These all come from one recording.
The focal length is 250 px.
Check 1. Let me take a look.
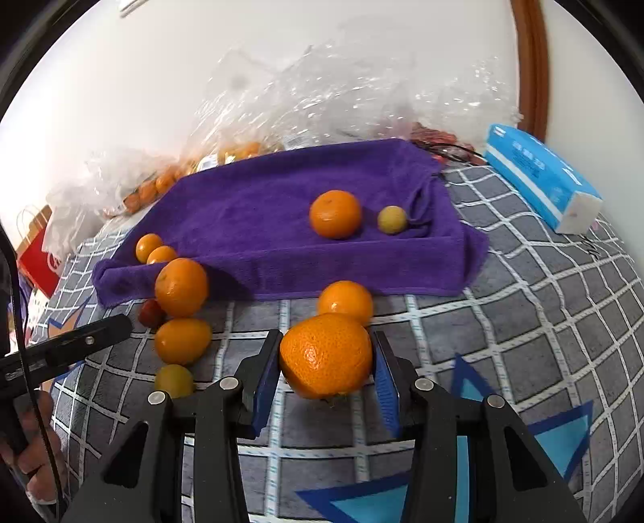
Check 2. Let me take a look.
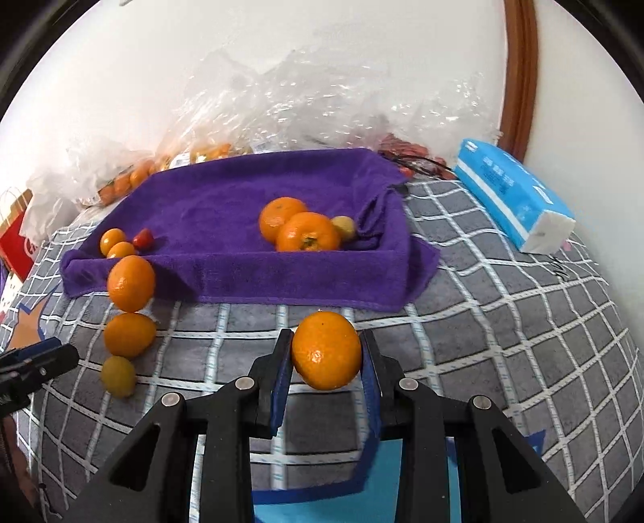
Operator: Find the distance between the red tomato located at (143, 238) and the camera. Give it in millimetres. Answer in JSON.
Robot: {"value_mm": 197}
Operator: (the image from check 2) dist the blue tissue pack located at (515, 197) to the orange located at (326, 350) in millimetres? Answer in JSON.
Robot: {"value_mm": 227}
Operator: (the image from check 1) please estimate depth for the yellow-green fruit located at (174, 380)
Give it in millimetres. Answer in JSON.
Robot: {"value_mm": 116}
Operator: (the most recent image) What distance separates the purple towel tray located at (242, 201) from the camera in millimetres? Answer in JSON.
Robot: {"value_mm": 262}
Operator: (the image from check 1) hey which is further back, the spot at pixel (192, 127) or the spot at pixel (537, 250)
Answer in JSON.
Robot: {"value": "spot at pixel (192, 127)"}
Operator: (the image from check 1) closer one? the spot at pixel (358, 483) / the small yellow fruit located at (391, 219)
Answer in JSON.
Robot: {"value": "spot at pixel (358, 483)"}
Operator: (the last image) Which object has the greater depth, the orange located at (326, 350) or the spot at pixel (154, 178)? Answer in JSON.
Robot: {"value": "spot at pixel (154, 178)"}
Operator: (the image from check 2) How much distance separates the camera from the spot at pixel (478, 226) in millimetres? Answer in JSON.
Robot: {"value_mm": 204}
